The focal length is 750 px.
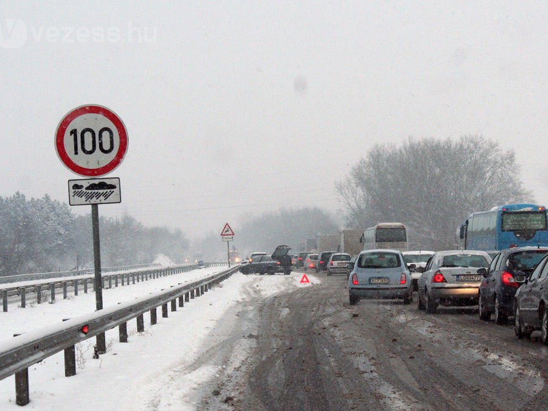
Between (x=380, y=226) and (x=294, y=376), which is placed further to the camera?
(x=380, y=226)

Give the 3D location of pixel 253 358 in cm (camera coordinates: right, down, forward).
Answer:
(-27, 204, 1008)

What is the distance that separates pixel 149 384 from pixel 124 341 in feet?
11.7

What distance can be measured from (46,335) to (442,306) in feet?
50.5

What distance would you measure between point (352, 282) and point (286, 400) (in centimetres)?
1352

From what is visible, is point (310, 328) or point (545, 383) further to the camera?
point (310, 328)

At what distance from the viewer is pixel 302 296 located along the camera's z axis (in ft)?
82.3

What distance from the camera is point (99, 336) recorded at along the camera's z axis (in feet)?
32.8

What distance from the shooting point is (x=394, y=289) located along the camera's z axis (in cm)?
2034

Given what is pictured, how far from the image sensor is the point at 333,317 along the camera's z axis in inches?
658

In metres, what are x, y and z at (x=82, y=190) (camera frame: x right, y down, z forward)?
(-2.25, -0.17, 8.91)

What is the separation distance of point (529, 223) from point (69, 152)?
3023 centimetres

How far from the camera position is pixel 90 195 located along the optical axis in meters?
8.90

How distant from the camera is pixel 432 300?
17519 mm

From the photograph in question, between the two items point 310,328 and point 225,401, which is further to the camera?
point 310,328

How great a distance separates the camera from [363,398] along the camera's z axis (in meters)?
7.08

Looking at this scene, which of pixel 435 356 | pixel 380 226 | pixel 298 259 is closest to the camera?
pixel 435 356

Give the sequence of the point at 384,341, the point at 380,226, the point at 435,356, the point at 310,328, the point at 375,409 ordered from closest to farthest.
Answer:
the point at 375,409 → the point at 435,356 → the point at 384,341 → the point at 310,328 → the point at 380,226

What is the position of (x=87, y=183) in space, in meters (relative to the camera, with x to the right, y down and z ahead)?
(-2.20, -0.25, 8.91)

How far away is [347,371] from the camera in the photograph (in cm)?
879

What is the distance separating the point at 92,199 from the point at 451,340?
620 centimetres

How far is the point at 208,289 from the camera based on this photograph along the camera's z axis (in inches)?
1144

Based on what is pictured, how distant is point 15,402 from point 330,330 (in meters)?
7.71
